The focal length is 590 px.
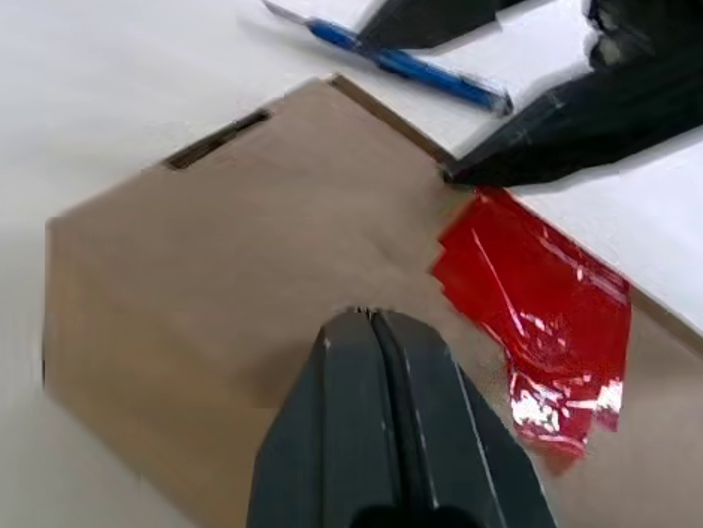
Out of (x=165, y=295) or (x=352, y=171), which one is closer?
(x=165, y=295)

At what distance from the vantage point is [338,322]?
8.9 cm

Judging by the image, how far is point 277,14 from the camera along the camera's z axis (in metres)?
0.278

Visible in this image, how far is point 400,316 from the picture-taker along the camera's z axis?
0.305ft

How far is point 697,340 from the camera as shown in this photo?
14.3 centimetres

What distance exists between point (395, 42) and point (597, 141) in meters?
0.074

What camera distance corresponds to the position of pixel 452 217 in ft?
0.462

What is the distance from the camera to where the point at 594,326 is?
134 millimetres

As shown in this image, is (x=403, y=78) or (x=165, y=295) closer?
(x=165, y=295)

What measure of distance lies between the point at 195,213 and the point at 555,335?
79 mm

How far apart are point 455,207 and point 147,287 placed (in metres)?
0.077

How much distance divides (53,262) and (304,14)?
0.223m

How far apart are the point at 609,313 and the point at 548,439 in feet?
0.139

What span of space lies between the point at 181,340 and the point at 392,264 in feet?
0.160

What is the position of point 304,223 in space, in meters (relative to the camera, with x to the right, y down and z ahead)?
(-0.010, -0.008, 0.123)

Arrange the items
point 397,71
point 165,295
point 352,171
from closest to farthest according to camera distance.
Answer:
point 165,295
point 352,171
point 397,71

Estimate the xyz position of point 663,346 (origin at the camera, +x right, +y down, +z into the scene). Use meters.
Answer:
(0.072, 0.019, 0.138)

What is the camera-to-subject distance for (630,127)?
145 mm

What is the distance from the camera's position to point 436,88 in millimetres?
297

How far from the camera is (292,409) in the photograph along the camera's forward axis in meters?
0.069

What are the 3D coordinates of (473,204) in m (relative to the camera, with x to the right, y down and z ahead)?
(0.030, -0.015, 0.146)

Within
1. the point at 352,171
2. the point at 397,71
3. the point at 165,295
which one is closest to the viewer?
the point at 165,295

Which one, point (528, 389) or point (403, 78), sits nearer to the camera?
point (528, 389)
